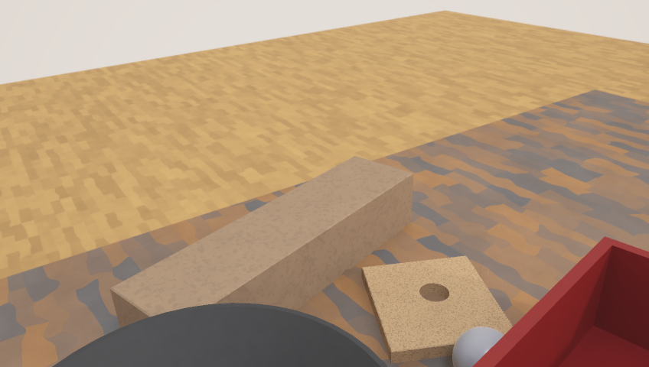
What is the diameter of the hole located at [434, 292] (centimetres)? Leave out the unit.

2

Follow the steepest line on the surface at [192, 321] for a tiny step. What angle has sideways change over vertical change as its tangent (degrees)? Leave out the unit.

33

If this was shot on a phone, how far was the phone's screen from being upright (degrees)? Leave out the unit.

27

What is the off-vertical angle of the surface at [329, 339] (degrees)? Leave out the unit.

33

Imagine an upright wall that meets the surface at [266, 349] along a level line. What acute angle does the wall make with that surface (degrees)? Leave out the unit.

36

